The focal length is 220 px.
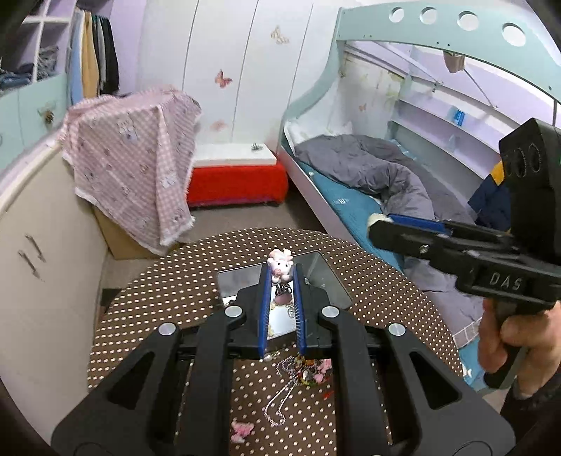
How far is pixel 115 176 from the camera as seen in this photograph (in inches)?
27.62

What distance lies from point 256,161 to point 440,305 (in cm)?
128.2

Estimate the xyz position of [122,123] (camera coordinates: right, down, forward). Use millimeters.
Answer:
(-608, -355, 605)

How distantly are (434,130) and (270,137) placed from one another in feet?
4.64

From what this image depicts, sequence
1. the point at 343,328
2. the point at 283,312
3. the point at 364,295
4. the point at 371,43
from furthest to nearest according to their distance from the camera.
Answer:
the point at 371,43, the point at 364,295, the point at 283,312, the point at 343,328

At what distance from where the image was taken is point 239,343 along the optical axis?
6.6 centimetres

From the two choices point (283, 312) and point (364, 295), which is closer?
point (283, 312)

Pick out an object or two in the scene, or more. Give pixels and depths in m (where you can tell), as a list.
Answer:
- shiny metal tray (326,277): 0.266 m
- dotted brown table (168,288): 0.267 m
- red bench (238,182): 1.398 m
- grey duvet (379,175): 1.099 m
- pink checked cloth (137,161): 0.708 m
- loose pink charm (241,430)

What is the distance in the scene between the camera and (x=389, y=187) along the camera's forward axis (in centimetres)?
107.8

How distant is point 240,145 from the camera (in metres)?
1.54

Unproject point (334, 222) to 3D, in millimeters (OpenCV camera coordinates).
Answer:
(261, 29, 1050)

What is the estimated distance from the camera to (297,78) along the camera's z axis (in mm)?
1369

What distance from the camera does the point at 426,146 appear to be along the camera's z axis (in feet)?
5.09

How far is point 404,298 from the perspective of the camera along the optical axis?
32.2cm

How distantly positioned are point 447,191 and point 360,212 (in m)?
0.68

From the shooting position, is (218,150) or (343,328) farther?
(218,150)

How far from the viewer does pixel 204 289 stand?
0.925ft

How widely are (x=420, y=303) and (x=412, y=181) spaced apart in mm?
772
